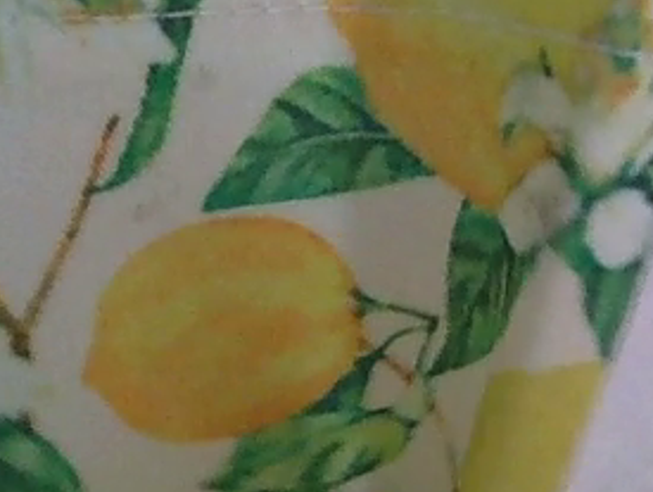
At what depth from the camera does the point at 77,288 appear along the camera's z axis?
7.6 centimetres

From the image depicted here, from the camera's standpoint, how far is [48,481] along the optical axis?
80 mm

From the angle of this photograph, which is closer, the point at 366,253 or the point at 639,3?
the point at 639,3

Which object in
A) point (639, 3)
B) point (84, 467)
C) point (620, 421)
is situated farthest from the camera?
point (620, 421)

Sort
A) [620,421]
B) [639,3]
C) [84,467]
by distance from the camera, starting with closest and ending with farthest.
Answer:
[639,3], [84,467], [620,421]

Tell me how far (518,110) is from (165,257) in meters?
0.031

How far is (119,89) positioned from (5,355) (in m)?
0.022

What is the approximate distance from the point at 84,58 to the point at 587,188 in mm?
38

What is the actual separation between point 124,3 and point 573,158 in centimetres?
3.5

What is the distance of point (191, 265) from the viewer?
80 millimetres

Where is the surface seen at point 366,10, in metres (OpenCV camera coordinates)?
(0.003, -0.020, 0.077)

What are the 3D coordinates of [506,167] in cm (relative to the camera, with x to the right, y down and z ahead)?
(1.5, -0.6, 7.5)

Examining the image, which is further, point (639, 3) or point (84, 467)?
point (84, 467)

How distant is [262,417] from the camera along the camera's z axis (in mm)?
87

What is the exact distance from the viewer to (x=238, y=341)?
0.274 ft

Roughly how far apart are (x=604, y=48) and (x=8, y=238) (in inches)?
1.81

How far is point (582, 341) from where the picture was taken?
67 millimetres

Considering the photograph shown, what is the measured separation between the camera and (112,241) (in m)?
0.076

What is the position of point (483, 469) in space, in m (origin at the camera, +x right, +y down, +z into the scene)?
(0.012, 0.017, 0.070)

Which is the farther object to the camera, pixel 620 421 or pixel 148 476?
pixel 620 421

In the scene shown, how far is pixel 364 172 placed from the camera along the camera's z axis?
0.082 meters

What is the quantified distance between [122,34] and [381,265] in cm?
3.1

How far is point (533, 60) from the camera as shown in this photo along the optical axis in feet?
0.227
